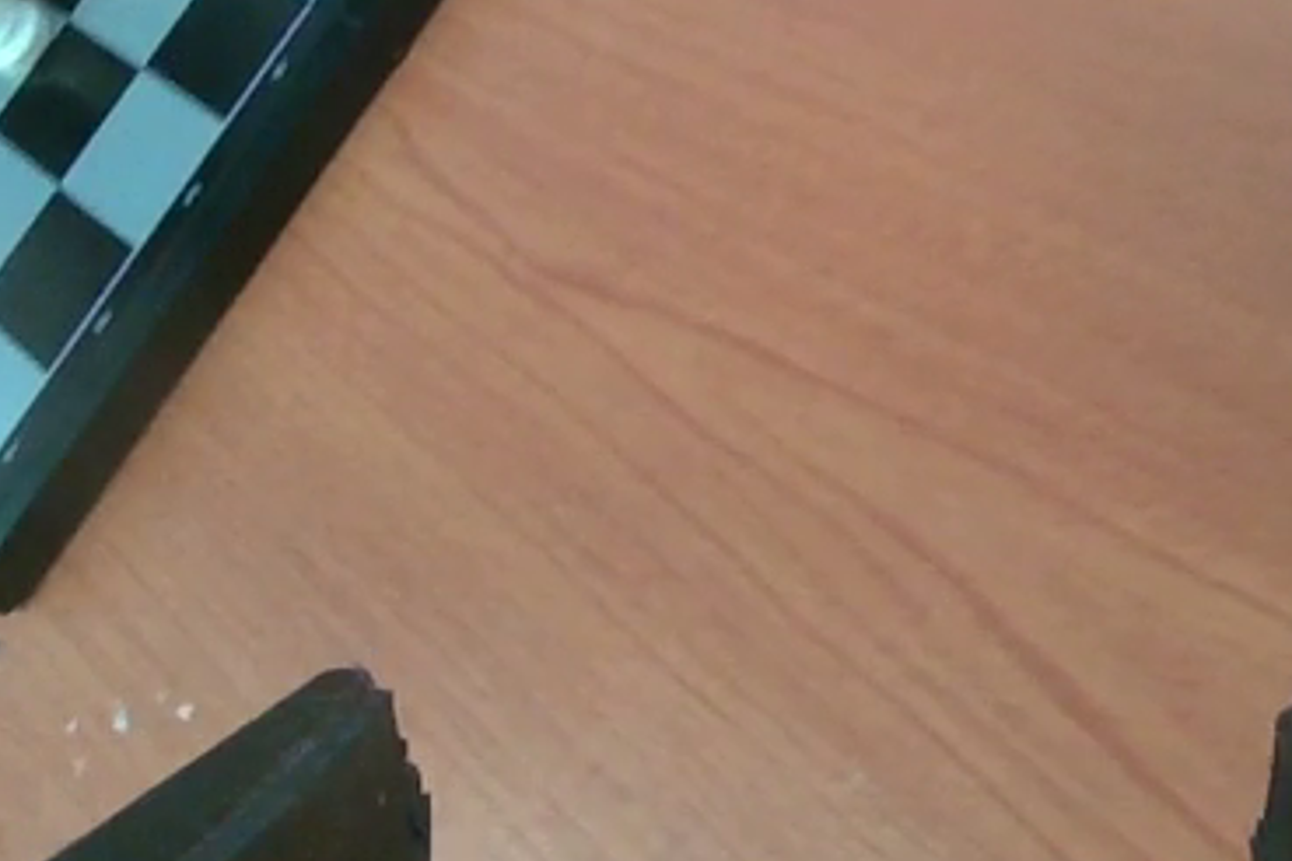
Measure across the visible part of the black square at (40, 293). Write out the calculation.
Actual size ≈ 3.0 cm
Endpoints: (10, 336), (95, 220)
Apparent size = √((95 - 10)² + (336 - 220)²) = 144 px
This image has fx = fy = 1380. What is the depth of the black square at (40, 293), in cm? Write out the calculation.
Distance from the camera = focal length × actual size / apparent size = 1380 × 3.0 / 144 = 28.8 cm
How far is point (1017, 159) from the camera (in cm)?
24.1
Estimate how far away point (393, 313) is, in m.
0.277
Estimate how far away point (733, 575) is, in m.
0.233
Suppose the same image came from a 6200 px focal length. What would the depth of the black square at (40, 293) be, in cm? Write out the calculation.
Distance from the camera = focal length × actual size / apparent size = 6200 × 3.0 / 144 = 129.2 cm
